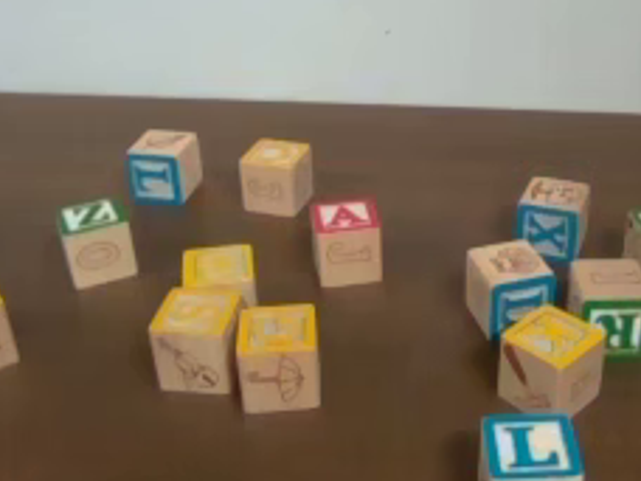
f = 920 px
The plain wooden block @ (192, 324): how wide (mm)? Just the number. 33
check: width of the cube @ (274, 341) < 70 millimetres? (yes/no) yes
